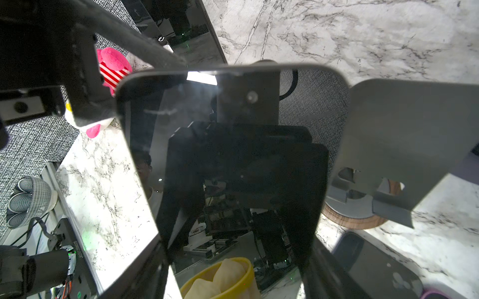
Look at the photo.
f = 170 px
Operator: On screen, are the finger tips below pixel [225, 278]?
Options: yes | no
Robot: no
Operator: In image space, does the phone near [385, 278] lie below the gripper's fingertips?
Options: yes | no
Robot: yes
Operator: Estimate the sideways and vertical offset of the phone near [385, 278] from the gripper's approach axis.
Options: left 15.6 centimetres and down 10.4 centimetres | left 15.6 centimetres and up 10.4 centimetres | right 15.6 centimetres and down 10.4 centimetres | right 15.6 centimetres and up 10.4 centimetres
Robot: right 15.6 centimetres and down 10.4 centimetres
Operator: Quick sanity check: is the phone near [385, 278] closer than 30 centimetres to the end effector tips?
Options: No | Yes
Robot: Yes
